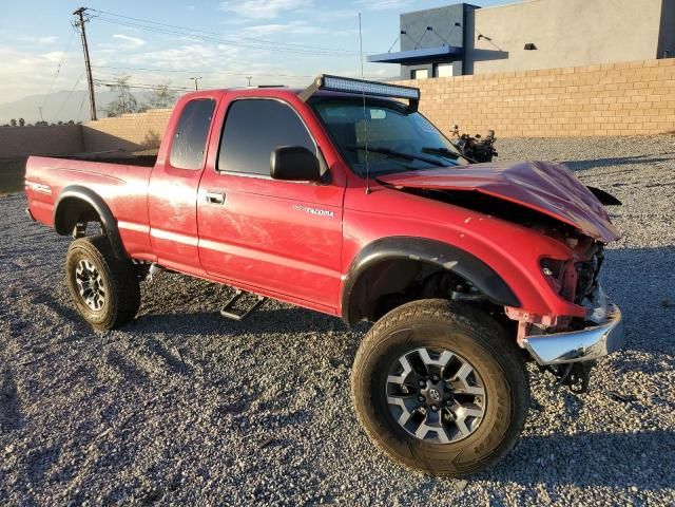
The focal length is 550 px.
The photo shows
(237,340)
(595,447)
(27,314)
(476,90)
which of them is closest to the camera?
(595,447)

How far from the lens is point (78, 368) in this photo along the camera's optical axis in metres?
4.30

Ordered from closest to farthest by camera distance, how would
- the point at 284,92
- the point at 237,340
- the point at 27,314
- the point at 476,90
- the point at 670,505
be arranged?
the point at 670,505 < the point at 284,92 < the point at 237,340 < the point at 27,314 < the point at 476,90

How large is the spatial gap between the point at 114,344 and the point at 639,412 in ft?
13.1

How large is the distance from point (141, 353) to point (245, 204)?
1659 mm

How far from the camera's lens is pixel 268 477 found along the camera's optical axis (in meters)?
2.96

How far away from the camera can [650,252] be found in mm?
6680

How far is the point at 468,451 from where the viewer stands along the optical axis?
9.37ft

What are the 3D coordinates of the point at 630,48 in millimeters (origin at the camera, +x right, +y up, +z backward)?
(13022, 9127, -24656)

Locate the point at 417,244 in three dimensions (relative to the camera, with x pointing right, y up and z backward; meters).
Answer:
(0.43, 0.05, -2.97)

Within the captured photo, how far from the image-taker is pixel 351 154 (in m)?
3.54

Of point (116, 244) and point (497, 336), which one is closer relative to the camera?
point (497, 336)

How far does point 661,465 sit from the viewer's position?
293 cm

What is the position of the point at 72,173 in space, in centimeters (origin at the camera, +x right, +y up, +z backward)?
(-246, 74, -515)

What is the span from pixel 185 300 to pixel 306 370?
6.93 feet

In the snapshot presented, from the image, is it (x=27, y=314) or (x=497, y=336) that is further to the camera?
(x=27, y=314)

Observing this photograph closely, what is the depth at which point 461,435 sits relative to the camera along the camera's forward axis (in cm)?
291

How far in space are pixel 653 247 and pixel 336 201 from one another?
5307 mm

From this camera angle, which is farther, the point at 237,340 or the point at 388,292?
the point at 237,340

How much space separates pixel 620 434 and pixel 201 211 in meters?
3.09

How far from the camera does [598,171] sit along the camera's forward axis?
12.8m

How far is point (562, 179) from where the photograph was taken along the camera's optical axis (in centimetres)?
351

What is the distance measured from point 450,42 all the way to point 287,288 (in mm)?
29989
